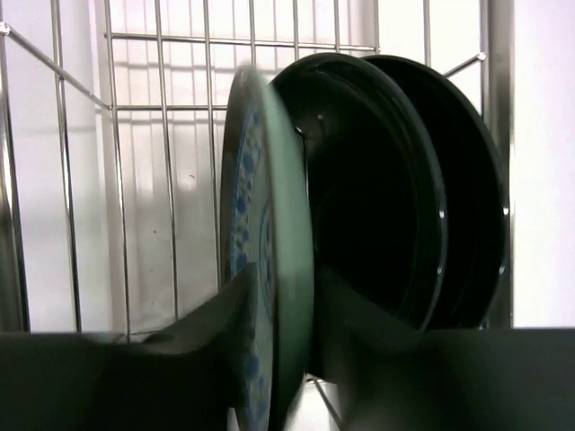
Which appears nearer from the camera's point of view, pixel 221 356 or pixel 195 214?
pixel 221 356

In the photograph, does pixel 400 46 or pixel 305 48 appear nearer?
pixel 305 48

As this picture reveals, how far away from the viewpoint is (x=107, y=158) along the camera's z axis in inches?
9.25

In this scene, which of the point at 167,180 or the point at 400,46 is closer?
the point at 167,180

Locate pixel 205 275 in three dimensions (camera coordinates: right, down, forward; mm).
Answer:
(-60, 37, 239)

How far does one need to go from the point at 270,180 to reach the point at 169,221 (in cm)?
14.9

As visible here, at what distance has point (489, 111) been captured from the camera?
0.136m

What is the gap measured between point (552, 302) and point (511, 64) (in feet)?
0.896

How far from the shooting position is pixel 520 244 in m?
0.307

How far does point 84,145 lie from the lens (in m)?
0.232

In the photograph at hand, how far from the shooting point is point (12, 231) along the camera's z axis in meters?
0.107

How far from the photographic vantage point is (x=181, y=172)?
0.234 m

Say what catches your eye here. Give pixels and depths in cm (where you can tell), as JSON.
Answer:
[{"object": "pale teal plate", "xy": [269, 260]}, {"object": "rack", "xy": [167, 135], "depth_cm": 22.8}]

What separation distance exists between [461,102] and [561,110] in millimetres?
261

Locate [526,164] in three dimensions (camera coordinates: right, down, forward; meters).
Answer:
(0.202, -0.048, 0.305)

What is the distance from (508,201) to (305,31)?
7.65 inches

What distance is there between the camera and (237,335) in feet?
0.277

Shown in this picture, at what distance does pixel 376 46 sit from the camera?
262mm
